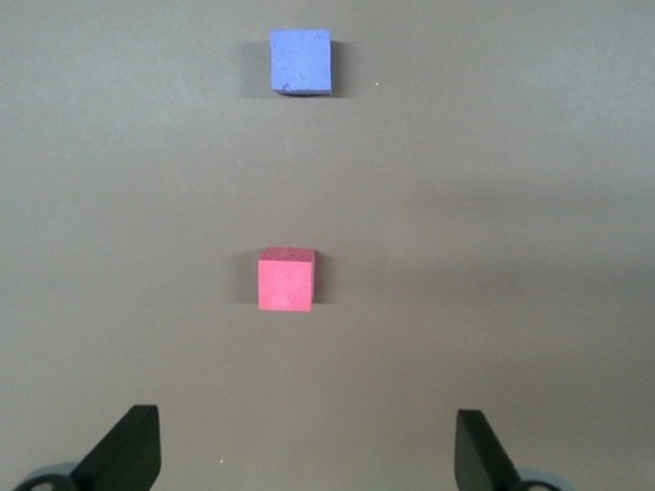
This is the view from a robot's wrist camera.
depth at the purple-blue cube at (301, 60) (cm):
51
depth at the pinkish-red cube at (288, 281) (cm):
56
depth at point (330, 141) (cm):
59
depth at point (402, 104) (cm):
58
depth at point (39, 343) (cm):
65
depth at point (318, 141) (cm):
59
